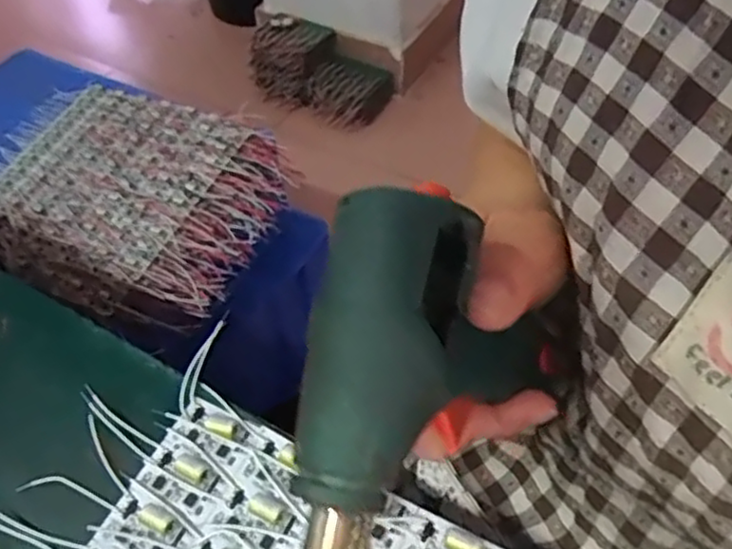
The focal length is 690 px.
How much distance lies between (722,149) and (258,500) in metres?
0.191

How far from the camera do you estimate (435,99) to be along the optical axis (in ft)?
5.622

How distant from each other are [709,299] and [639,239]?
2.5 cm

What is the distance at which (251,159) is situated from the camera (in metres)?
0.800

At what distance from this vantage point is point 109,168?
78.8 centimetres

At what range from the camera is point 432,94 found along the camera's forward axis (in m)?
1.718

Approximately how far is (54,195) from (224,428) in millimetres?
602

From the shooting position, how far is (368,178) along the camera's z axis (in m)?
1.635

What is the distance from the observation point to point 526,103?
0.252m

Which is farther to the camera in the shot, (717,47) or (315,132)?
(315,132)

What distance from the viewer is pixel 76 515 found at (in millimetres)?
257

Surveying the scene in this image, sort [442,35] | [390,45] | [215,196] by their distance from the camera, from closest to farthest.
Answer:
1. [215,196]
2. [390,45]
3. [442,35]

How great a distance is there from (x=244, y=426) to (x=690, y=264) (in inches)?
6.88

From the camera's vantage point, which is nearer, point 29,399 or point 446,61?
point 29,399

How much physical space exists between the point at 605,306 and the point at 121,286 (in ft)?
1.852

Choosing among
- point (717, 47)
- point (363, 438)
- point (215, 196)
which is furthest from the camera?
point (215, 196)

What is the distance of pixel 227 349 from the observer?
0.911 m

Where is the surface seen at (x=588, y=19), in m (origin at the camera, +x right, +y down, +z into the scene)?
(0.070, -0.080, 0.221)

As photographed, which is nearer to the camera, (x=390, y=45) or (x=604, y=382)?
(x=604, y=382)

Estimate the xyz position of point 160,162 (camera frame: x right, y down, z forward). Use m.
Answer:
(-0.239, -0.130, 0.790)

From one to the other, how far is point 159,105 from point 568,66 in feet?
2.361

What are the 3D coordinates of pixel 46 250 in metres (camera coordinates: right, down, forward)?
(-0.338, -0.026, 0.712)

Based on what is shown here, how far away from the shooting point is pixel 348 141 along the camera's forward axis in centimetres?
165.8
